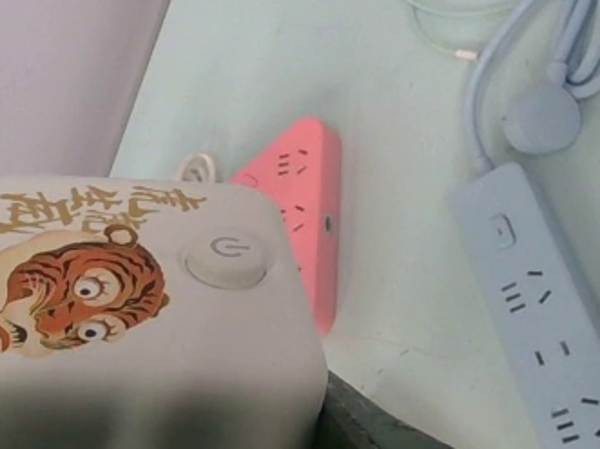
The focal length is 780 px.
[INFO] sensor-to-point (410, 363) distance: 48.6 cm
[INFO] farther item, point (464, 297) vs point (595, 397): Point (464, 297)
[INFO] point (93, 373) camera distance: 9.9 cm
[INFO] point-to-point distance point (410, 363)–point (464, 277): 5.9 cm
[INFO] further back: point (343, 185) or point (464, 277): Point (343, 185)
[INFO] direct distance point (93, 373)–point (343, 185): 46.9 cm
